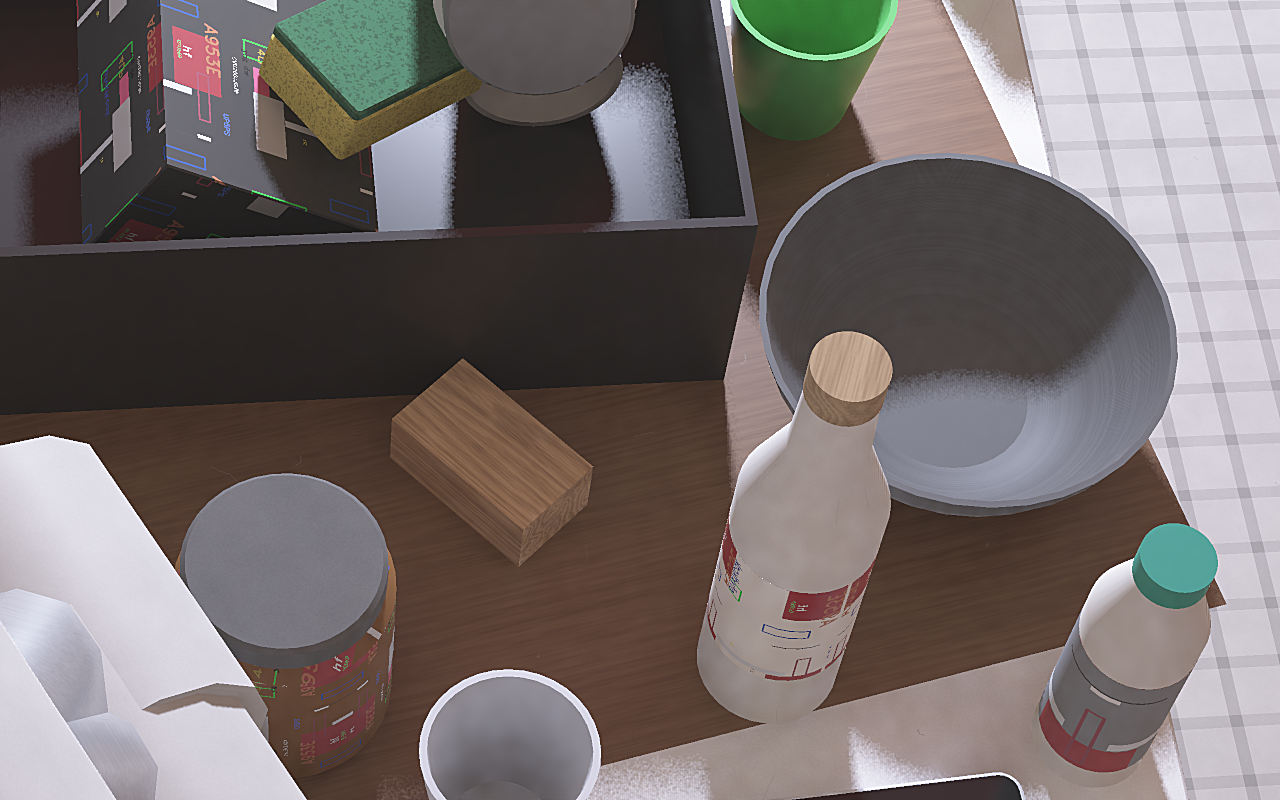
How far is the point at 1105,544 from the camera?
4.293 feet

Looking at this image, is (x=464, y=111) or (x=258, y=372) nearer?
(x=258, y=372)

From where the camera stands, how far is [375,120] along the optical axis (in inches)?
49.74

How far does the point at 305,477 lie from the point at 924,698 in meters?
0.286

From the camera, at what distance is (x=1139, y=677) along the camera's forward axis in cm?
116.0

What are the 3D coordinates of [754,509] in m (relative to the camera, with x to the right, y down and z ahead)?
(0.043, 0.042, 1.131)

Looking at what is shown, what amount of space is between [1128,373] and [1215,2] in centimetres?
104.9

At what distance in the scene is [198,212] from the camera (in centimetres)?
125.4

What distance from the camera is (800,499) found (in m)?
1.113

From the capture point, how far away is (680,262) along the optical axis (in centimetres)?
125.1

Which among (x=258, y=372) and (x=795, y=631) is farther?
(x=258, y=372)

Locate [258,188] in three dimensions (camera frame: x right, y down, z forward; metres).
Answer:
(-0.160, -0.089, 1.250)

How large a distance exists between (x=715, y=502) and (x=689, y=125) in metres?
0.183

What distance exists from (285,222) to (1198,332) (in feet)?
3.359

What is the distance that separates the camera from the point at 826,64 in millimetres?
1344

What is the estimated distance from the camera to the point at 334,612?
1.131 meters

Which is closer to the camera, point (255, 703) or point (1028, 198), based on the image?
point (255, 703)
